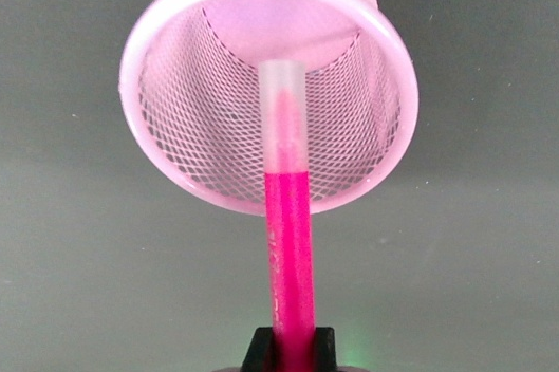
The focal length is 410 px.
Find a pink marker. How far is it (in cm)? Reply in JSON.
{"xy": [281, 76], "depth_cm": 12.7}
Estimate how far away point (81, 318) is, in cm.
43.7
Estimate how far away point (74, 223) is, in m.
0.31
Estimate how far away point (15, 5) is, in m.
0.19
